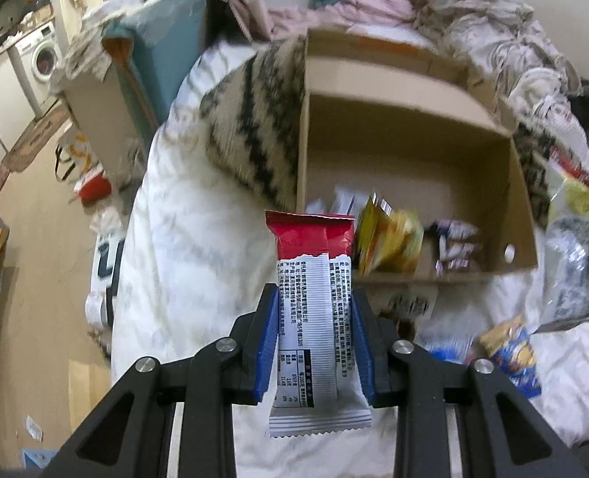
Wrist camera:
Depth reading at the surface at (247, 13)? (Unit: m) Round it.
roughly 0.62 metres

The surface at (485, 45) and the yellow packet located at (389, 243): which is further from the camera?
the surface at (485, 45)

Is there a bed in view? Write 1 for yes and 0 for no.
1

